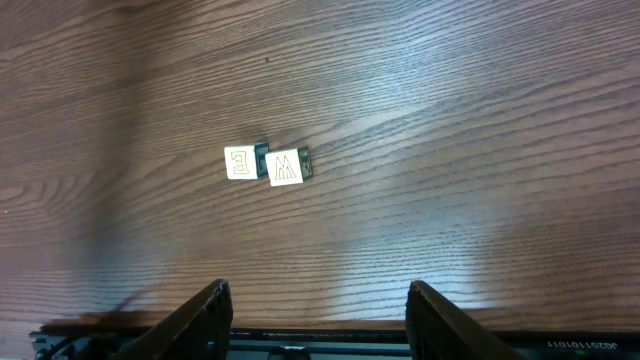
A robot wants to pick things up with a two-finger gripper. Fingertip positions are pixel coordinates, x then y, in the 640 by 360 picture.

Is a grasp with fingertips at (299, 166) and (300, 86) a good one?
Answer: No

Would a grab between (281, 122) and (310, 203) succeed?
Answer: Yes

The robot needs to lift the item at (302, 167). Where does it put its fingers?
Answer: [[293, 130], [293, 194]]

